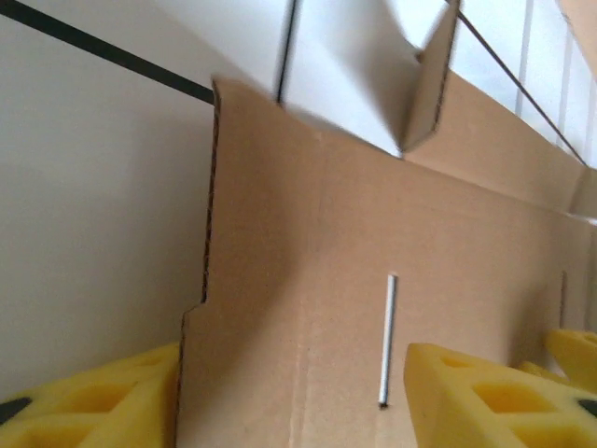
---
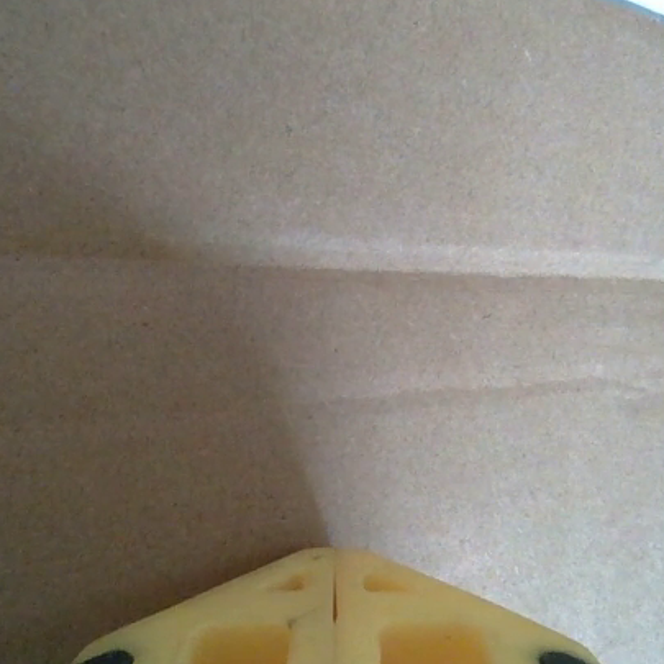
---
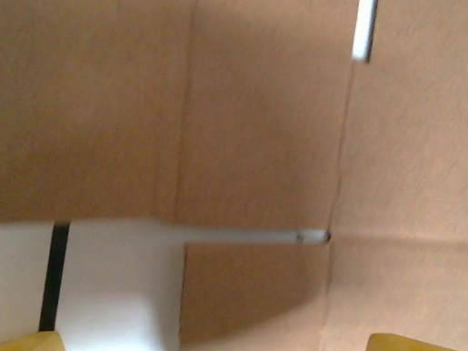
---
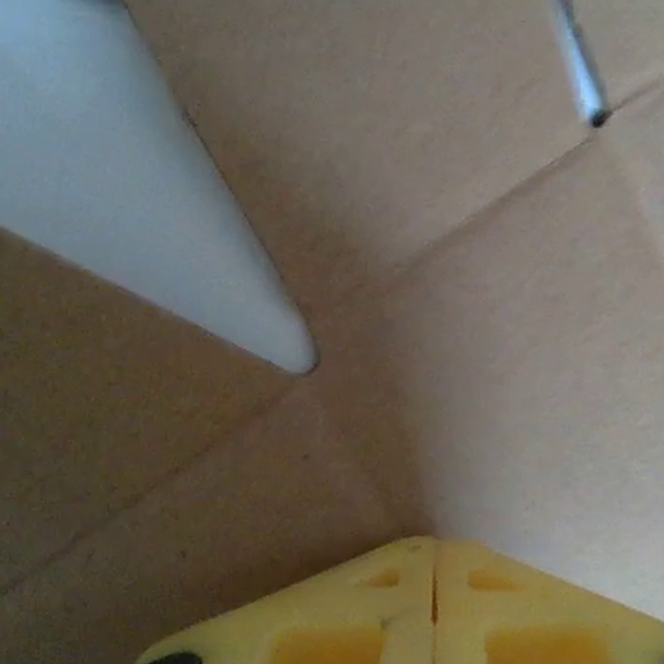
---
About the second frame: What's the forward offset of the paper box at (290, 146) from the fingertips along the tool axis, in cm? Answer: The fingertips would come level with the paper box at (290, 146) after a forward move of 2.5cm.
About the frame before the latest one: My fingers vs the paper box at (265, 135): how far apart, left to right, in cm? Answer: To be in line with the paper box at (265, 135), the fingertips should slide 1.4cm right.
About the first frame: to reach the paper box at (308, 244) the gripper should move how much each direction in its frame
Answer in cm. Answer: To bring the fingertips to the paper box at (308, 244), the gripper must move 0.2cm right, 1.3cm up and 3.8cm forward.
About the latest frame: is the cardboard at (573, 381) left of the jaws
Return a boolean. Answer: false
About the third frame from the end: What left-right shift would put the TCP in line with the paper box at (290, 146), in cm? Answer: Lining my fingers up with the paper box at (290, 146) takes a sideways move of 0.5cm left.
